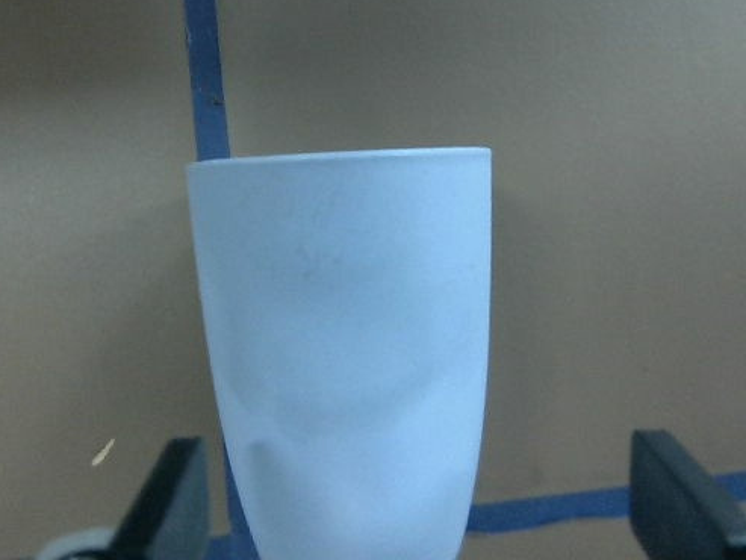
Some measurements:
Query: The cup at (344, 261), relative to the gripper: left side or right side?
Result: left
